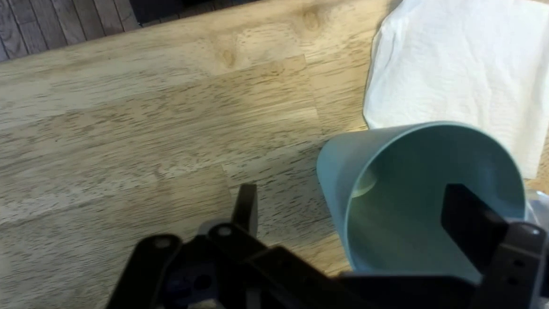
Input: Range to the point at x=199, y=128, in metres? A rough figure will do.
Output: 0.26 m
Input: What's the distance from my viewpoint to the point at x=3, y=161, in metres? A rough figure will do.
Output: 0.25 m
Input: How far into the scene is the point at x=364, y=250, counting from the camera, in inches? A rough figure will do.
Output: 8 in
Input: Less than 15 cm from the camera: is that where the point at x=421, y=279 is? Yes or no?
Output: yes
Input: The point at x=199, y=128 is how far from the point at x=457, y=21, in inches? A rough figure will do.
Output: 9 in
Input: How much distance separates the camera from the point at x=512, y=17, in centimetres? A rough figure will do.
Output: 27 cm
